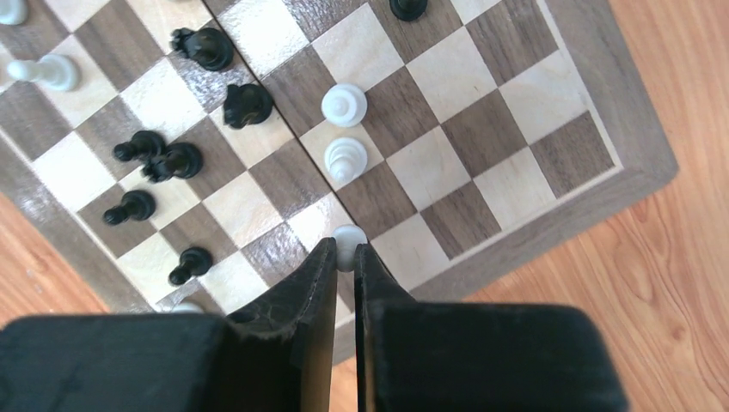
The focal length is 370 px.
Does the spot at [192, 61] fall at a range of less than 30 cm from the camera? yes
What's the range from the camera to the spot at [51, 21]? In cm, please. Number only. 16.1
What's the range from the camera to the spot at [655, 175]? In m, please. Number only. 0.173
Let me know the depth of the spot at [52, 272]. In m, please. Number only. 0.225
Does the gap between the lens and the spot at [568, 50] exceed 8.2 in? no
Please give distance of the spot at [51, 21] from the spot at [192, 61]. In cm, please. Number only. 6.3
